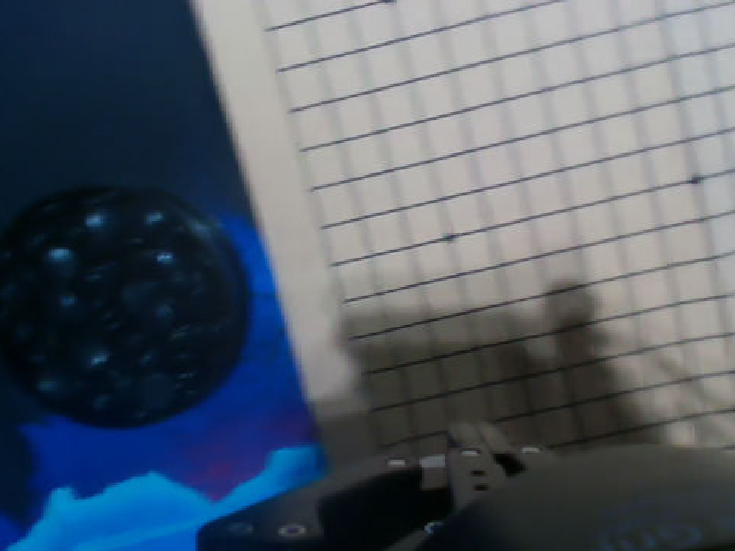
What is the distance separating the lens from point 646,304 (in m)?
0.41

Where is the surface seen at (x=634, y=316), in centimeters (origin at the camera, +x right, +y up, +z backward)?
(15.6, -2.4, -40.8)

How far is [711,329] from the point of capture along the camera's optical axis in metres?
0.41

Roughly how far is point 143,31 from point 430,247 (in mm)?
202

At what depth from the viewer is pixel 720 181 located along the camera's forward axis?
1.307ft

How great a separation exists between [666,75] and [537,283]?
0.14 meters

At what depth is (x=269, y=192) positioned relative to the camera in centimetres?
39.9

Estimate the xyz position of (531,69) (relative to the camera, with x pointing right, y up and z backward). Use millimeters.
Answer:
(92, 115, -391)

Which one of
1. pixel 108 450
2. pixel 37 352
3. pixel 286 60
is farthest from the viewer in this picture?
pixel 108 450

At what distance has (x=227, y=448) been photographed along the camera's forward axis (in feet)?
1.38

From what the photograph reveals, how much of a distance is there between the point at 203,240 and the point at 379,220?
0.10m

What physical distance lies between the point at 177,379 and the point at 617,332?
252mm

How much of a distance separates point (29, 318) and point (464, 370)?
0.24 m

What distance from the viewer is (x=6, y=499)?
1.391ft

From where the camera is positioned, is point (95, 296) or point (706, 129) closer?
point (95, 296)

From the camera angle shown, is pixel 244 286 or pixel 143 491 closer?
pixel 244 286

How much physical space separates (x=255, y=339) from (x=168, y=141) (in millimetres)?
125

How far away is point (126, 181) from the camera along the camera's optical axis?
399mm

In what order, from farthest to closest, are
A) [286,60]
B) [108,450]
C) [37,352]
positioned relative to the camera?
[108,450], [286,60], [37,352]

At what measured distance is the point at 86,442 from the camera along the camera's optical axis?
419mm

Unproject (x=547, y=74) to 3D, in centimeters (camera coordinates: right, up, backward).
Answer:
(10.0, 11.2, -39.1)

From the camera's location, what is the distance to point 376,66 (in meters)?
0.39

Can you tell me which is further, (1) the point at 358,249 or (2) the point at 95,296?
(1) the point at 358,249
